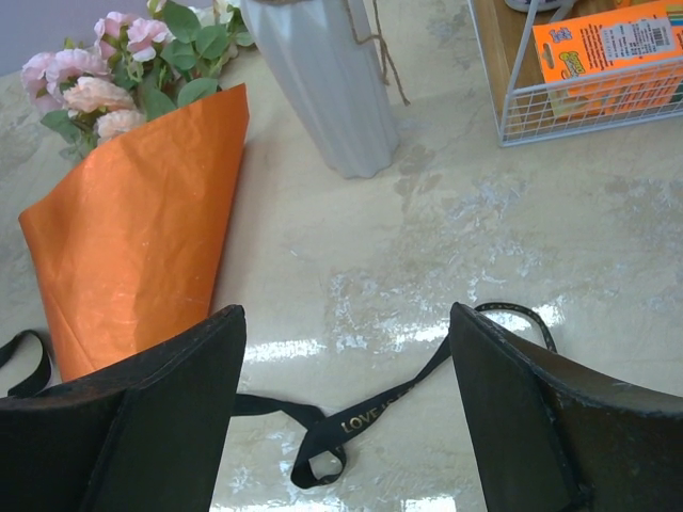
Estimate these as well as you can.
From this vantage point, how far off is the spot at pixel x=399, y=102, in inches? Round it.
18

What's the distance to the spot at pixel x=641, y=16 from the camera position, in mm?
344

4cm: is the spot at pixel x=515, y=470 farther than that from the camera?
Yes

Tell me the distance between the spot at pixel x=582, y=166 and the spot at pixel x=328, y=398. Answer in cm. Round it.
32

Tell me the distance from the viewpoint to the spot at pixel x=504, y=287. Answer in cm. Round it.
37

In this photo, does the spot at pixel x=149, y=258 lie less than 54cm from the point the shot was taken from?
Yes

